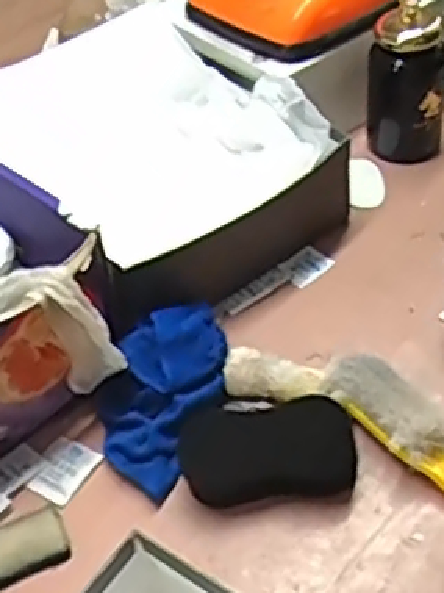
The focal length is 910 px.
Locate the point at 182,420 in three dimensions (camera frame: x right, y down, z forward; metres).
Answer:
(-0.030, 0.092, 0.690)

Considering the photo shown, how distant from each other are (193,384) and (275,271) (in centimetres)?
16.7

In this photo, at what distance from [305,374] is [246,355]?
49mm

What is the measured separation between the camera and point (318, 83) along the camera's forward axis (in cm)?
90.2

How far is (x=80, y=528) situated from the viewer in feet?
2.189

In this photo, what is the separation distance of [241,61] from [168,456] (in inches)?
16.31

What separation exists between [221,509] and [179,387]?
0.095 m

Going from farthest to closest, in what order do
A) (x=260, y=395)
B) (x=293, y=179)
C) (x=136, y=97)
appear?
(x=136, y=97), (x=293, y=179), (x=260, y=395)

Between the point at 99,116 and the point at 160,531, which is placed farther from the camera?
the point at 99,116

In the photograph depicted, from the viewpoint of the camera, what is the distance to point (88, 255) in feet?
2.171

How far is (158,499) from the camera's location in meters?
0.672

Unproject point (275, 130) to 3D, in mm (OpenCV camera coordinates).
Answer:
(50, -155, 841)

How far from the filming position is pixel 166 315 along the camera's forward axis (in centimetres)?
73.1

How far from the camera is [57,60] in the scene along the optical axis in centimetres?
93.6

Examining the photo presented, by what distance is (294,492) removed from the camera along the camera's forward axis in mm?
672

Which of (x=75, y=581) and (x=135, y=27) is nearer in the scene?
(x=75, y=581)

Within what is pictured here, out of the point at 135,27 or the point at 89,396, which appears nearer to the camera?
the point at 89,396

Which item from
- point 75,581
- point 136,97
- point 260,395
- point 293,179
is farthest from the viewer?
point 136,97

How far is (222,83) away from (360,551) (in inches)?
18.46

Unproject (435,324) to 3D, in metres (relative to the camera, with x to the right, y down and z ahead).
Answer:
(0.180, 0.023, 0.773)

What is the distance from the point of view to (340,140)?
813 mm

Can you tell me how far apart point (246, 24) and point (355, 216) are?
0.230 metres

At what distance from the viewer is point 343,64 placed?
884mm
